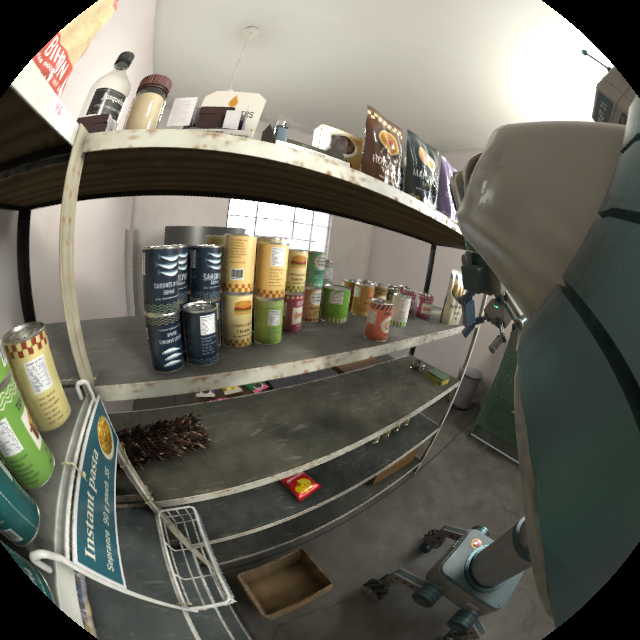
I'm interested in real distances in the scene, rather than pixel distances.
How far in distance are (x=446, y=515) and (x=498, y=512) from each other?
14.87 inches

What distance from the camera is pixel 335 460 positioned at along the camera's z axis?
81.9 centimetres

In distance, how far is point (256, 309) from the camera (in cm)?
40.7

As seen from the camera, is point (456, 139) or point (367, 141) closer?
point (367, 141)

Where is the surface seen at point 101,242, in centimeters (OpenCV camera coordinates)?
(-122.6, -43.5, 85.6)

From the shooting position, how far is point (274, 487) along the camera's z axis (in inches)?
26.03

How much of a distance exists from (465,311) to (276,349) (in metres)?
0.336

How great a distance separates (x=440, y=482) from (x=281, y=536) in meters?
0.996

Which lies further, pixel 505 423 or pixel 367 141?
pixel 505 423

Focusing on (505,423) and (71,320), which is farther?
(505,423)

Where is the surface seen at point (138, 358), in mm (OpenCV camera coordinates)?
(-292, 62, 295)

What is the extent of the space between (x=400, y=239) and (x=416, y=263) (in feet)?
1.247

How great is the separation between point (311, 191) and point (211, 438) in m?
0.648

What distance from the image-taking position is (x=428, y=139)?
1.711 metres

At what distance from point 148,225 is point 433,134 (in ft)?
9.136

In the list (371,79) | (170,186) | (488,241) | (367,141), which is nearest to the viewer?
(488,241)

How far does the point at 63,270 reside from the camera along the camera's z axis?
0.459 feet

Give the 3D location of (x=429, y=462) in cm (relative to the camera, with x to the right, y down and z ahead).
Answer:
(72.8, 94.7, 124.1)

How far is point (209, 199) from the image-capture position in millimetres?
1793

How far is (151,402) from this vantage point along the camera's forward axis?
142.0 cm

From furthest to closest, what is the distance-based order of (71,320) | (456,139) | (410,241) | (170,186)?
(410,241)
(456,139)
(170,186)
(71,320)

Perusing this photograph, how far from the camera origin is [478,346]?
1894 millimetres

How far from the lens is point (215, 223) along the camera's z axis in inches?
75.02
